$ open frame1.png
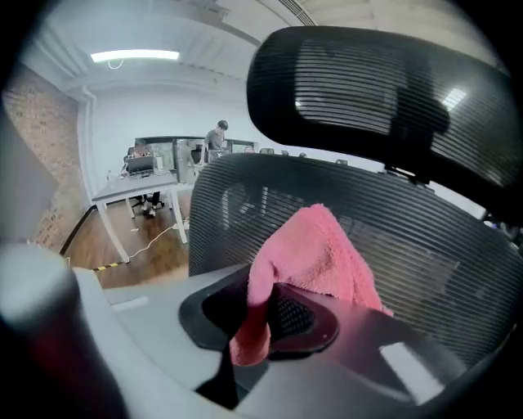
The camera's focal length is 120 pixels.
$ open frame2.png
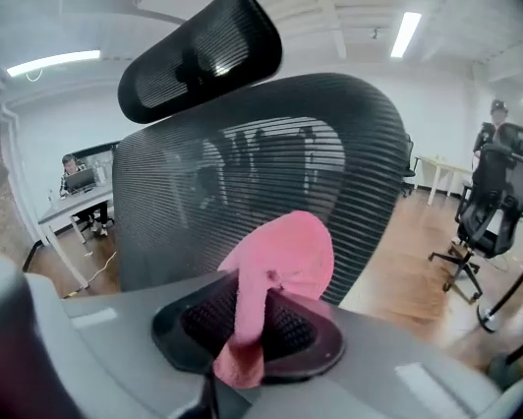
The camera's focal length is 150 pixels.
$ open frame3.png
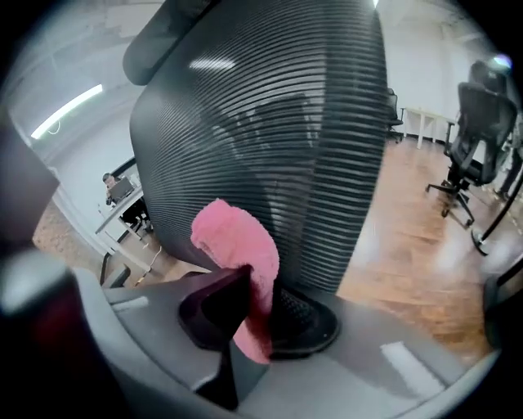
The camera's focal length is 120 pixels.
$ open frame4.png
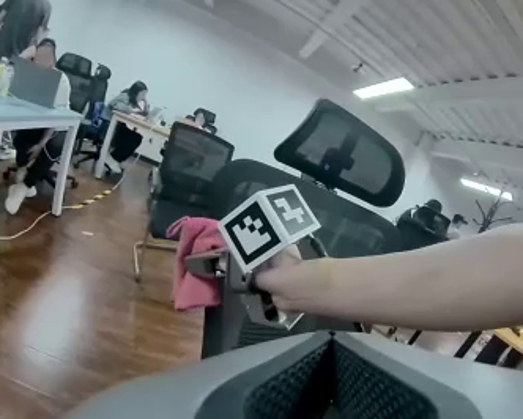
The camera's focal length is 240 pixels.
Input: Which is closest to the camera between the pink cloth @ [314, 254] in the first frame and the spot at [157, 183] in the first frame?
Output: the pink cloth @ [314, 254] in the first frame
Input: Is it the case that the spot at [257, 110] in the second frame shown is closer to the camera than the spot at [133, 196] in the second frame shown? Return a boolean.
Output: true
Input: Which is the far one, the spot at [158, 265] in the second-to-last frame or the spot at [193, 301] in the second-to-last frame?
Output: the spot at [158, 265] in the second-to-last frame
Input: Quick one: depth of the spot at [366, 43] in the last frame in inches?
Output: 101.8 inches
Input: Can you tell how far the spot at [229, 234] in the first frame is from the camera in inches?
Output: 5.3 inches
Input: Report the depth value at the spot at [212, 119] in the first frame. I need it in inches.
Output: 107.3 inches
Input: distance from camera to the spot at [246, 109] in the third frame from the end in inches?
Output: 4.8 inches
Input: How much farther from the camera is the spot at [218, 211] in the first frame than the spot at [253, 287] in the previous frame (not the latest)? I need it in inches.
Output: 2.3 inches
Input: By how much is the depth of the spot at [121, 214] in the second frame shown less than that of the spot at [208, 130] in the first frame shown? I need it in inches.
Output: 100.6 inches
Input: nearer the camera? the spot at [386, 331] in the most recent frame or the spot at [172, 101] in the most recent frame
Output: the spot at [386, 331] in the most recent frame
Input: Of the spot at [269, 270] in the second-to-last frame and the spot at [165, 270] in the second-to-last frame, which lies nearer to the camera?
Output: the spot at [269, 270] in the second-to-last frame
